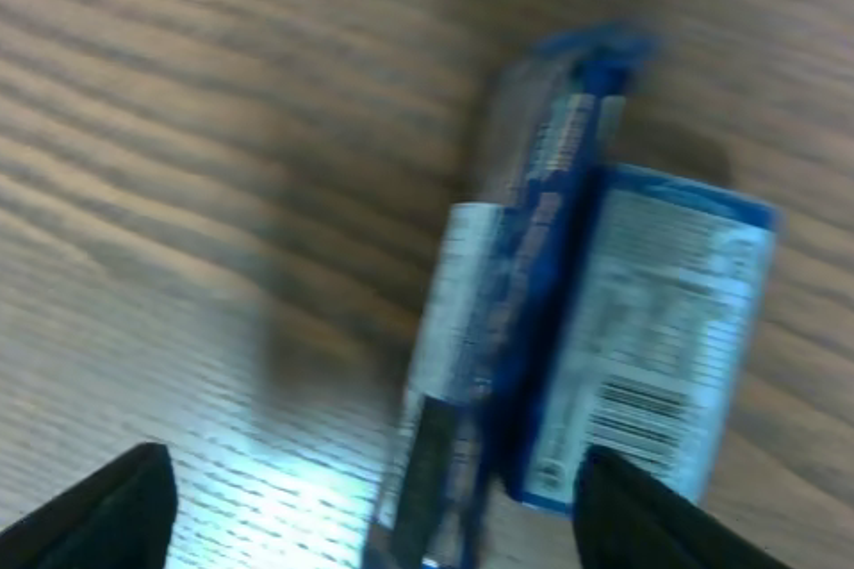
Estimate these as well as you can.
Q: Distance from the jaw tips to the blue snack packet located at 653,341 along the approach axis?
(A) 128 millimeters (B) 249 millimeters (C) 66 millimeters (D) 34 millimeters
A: (D) 34 millimeters
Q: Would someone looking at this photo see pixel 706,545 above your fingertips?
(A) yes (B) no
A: (B) no
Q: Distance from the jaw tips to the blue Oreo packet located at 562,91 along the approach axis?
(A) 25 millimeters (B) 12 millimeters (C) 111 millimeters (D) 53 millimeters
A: (D) 53 millimeters
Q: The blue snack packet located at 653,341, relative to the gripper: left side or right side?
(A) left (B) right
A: (B) right
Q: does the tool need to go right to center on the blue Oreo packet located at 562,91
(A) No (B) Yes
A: (B) Yes
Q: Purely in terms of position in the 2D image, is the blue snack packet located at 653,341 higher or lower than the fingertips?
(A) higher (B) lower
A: (A) higher
